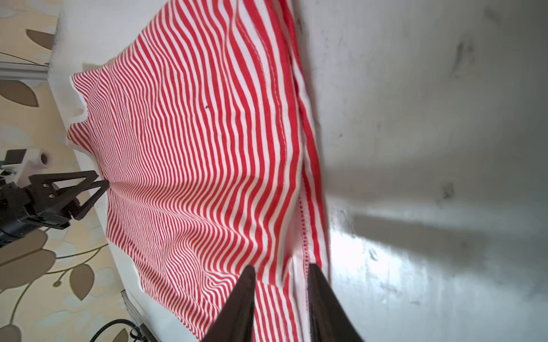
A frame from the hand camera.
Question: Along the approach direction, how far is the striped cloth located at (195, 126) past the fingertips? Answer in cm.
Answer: Roughly 9.4cm.

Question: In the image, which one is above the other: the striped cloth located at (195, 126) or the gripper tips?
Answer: The striped cloth located at (195, 126).

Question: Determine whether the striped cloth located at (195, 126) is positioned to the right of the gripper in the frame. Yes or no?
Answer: No

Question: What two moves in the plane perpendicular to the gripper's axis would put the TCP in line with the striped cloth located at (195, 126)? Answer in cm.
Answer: Left: 6.8cm, up: 4.4cm.

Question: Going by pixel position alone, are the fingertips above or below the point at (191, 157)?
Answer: Below.

